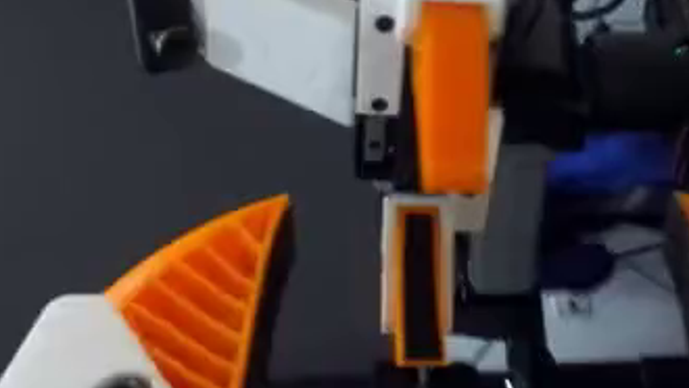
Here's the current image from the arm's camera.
How much farther into the scene does the spot at pixel column 105, row 99 lie than the spot at pixel column 439, row 103? Report lengths in centimetres. -> 253.6 cm
How far into the scene is the spot at pixel column 372, row 159, counting from the camera? Report lengths in centimetres. -> 36.5 cm
camera to the spot at pixel column 412, row 301 longer than camera to the spot at pixel column 539, row 86? Write 1 for yes and 0 for no. -> 0
Work out how far the spot at pixel column 322, row 311 is from the camera's viewpoint. Report lengths in centimetres. -> 230.0 cm
